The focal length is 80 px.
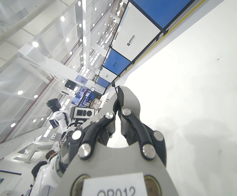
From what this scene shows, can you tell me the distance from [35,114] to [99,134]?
251.72 inches

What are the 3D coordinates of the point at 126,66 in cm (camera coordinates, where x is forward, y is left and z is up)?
(330.5, -5.8, 98.4)

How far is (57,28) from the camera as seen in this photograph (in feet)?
11.533

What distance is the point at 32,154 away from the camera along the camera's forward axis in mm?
3566

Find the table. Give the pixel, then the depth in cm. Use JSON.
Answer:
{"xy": [194, 83], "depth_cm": 19.6}

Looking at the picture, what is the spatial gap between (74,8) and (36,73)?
10.886 feet

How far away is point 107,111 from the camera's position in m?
0.095

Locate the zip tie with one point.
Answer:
[113,85]

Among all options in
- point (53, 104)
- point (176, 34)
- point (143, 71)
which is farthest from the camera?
point (176, 34)

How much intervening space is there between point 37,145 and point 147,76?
5.942 m

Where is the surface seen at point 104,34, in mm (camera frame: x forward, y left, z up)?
(5469, 1354, 3790)

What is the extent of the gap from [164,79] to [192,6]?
205.5 centimetres

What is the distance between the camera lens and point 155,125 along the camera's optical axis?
23.5cm

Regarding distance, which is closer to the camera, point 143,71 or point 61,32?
point 143,71

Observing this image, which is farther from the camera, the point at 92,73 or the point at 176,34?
the point at 92,73

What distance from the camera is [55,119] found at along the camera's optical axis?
1.232 metres

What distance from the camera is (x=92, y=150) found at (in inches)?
2.28

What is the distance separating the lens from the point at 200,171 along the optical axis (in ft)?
0.403

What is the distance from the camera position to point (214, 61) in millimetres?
181
